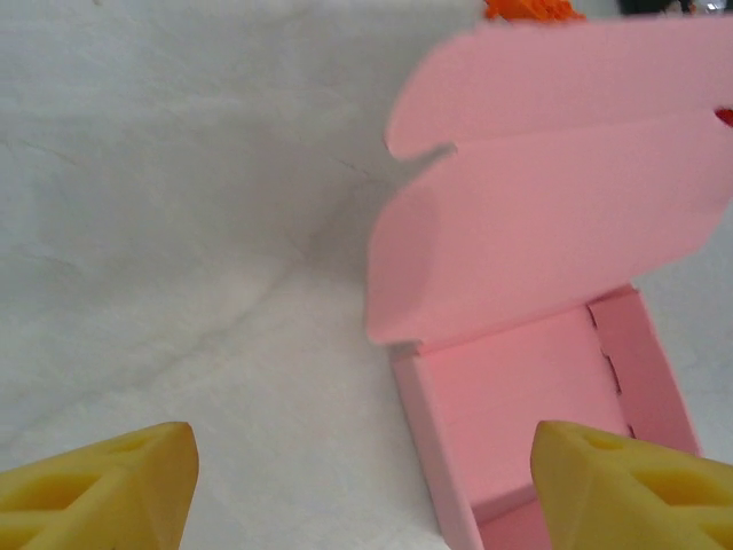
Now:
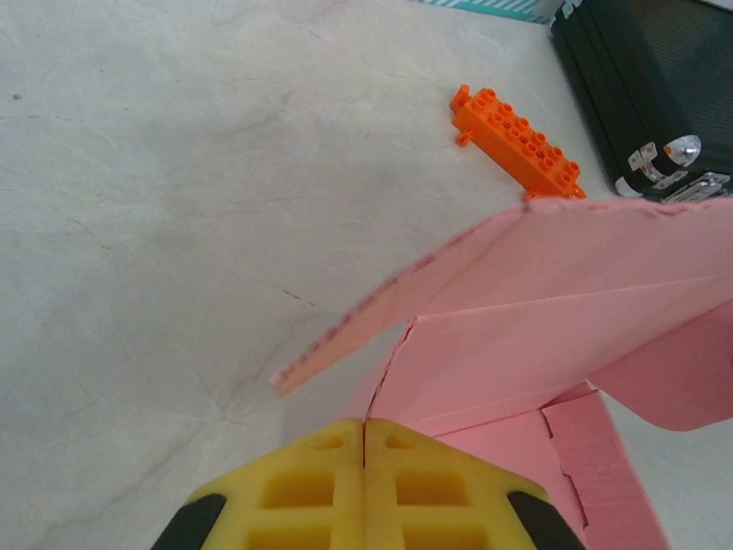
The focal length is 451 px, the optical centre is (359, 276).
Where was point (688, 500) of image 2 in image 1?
[676, 320]
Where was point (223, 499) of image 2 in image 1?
on the gripper
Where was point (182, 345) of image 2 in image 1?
[268, 208]
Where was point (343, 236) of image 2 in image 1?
[386, 113]
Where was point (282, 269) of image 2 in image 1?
[338, 144]
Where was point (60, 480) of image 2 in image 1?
[199, 305]
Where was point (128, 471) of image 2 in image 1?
[244, 299]
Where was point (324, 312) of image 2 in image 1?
[376, 178]
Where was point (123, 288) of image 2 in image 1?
[215, 165]
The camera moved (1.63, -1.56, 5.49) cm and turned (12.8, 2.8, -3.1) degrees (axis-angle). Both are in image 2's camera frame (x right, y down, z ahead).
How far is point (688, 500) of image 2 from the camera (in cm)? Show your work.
Same point in image 1: (676, 320)
Lens distortion: small
With the camera's turn undone = (676, 320) rotated by (-12.8, -2.8, 3.1) degrees = (654, 440)
Disparity in y = 440 - 500 = -60 px
Pixels from centre = 440 - 276 = 164 px
Depth = (focal length · move down - pixels from centre · move ahead) / disparity = (451 · (-1.56) - 164 · 5.49) / (-60) = (-703.56 - 900.36) / (-60) = -1603.92 / (-60) = 26.7 cm
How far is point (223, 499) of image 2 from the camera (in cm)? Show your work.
Same point in image 1: it moves with the camera, so can't triangulate
Depth by eye ≈ 6.2 cm
